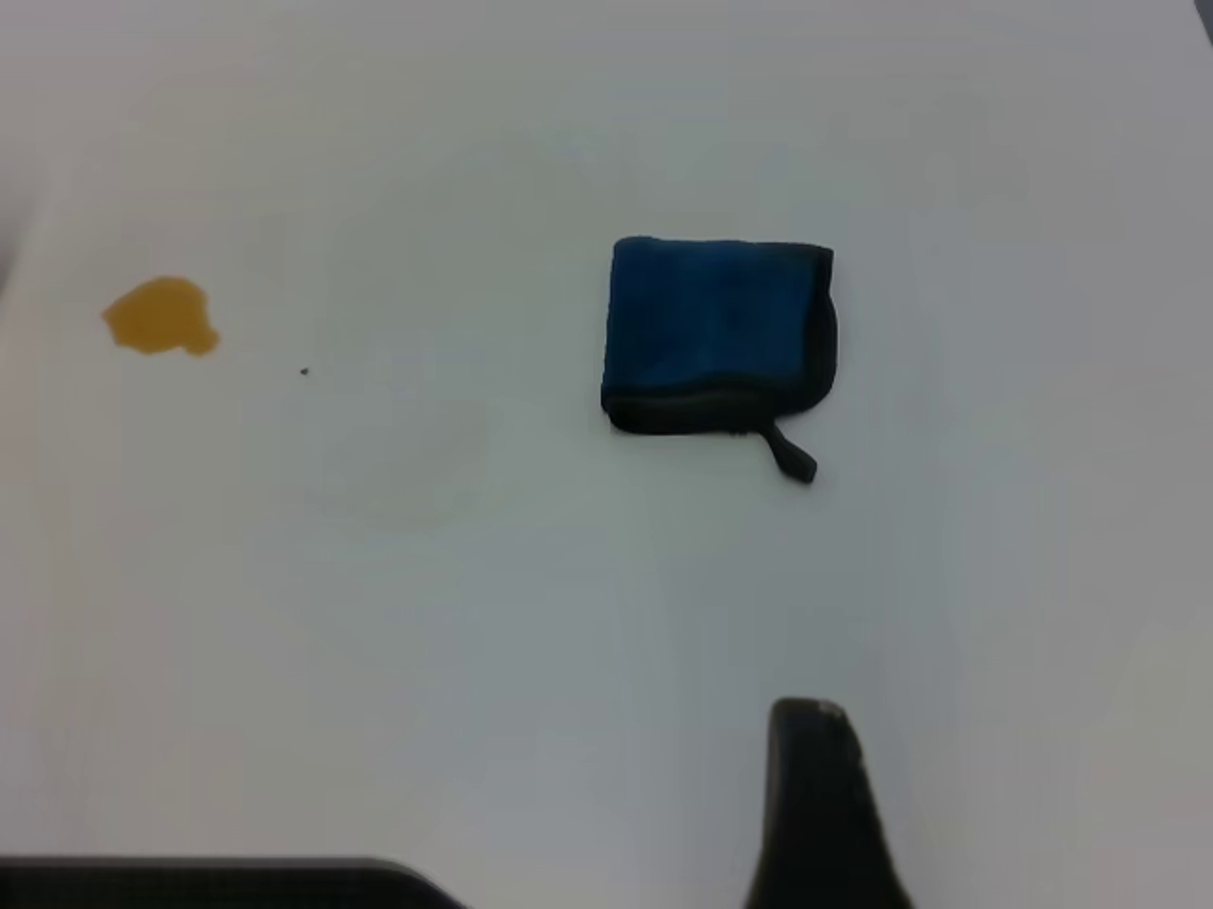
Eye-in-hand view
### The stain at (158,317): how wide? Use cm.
Around 5.6 cm, I'd say.

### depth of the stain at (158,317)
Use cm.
Depth: 61.6 cm.

